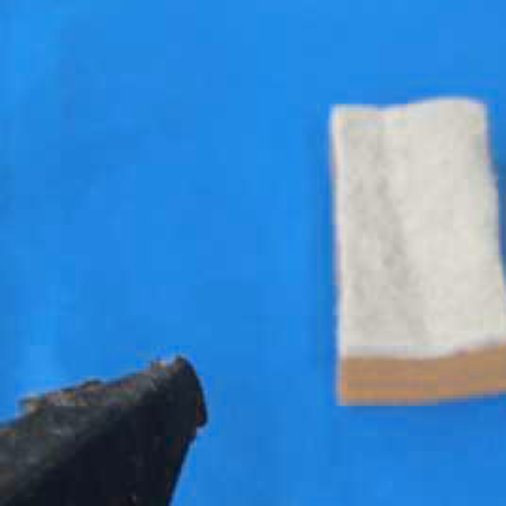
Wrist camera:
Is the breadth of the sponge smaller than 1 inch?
nope
